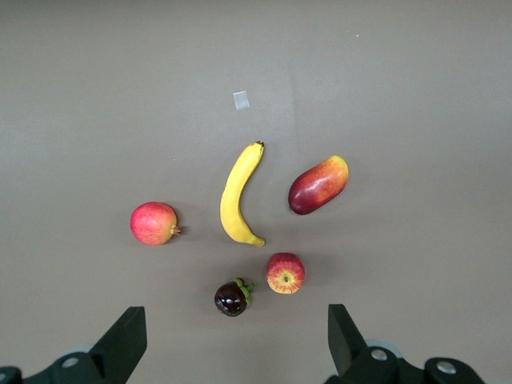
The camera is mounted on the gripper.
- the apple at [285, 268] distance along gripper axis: 0.37 metres
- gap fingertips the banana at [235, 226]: 0.39 metres
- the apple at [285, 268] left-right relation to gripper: Right
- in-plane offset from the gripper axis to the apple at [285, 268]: Right 0.06 metres, down 0.10 metres
